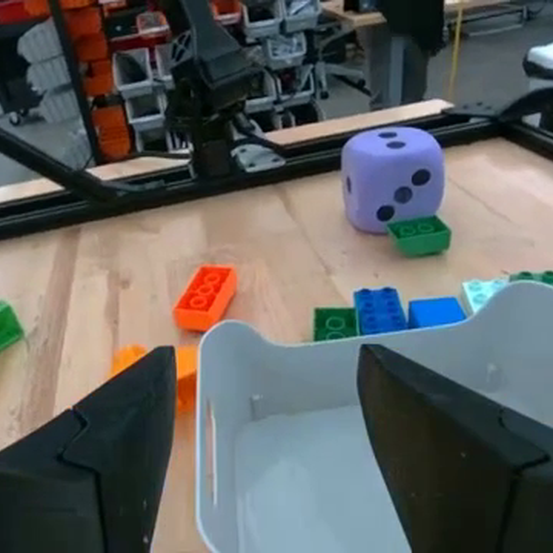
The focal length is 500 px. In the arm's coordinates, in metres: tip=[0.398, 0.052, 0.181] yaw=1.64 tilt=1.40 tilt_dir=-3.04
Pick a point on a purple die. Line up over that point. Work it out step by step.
Purple die: at (394, 154)
Spot straight below the gripper: below the picture
Error right in the picture ~ 0.131 m
Error up in the picture ~ 0.352 m
Picture right, in the arm's axes = (cos(yaw), sin(yaw)) = (cos(1.64), sin(1.64)) = (-0.069, 0.998)
Picture up, in the arm's axes = (-sin(yaw), cos(yaw)) = (-0.998, -0.069)
Move = error right * picture right + error up * picture up = 0.131 * (-0.069, 0.998) + 0.352 * (-0.998, -0.069) = (-0.360, 0.106) m
Target = tip + move = (0.398, 0.052) + (-0.360, 0.106) = (0.038, 0.158) m
Distance to move = sqrt((-0.360)**2 + 0.106**2) = 0.375 m
Lined up before the move (within 0.02 m)? 0.375 >= 0.02, so no
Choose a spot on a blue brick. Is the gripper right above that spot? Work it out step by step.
Blue brick: at (377, 301)
Spot straight below the gripper: below the picture
Error right in the picture ~ 0.078 m
Error up in the picture ~ 0.221 m
Picture right, in the arm's axes = (cos(yaw), sin(yaw)) = (cos(1.64), sin(1.64)) = (-0.069, 0.998)
Picture up, in the arm's axes = (-sin(yaw), cos(yaw)) = (-0.998, -0.069)
Move = error right * picture right + error up * picture up = 0.078 * (-0.069, 0.998) + 0.221 * (-0.998, -0.069) = (-0.226, 0.063) m
Target = tip + move = (0.398, 0.052) + (-0.226, 0.063) = (0.172, 0.115) m
Distance to move = sqrt((-0.226)**2 + 0.063**2) = 0.235 m
Lined up (within 0.02 m)? 0.235 >= 0.02, so no
